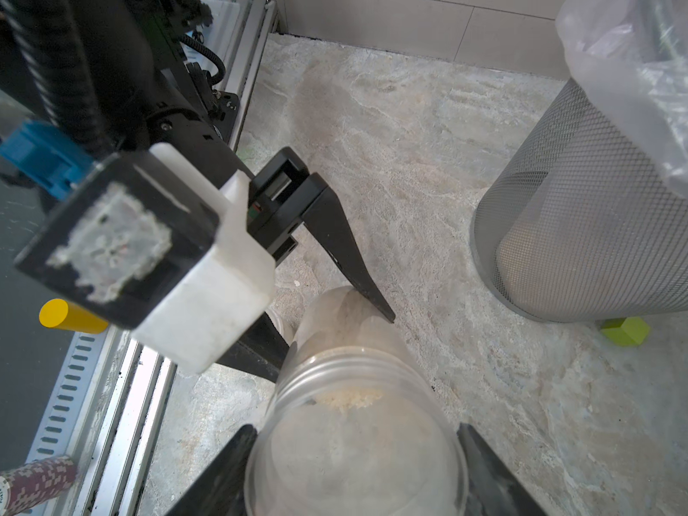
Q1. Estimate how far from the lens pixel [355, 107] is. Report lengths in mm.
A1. Around 513 mm.

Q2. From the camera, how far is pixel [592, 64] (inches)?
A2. Around 6.9 in.

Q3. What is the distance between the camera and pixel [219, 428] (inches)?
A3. Around 13.7 in.

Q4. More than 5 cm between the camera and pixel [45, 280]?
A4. Yes.

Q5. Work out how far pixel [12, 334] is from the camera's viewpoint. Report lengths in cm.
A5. Around 37.4 cm.

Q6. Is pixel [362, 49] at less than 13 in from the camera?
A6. No.

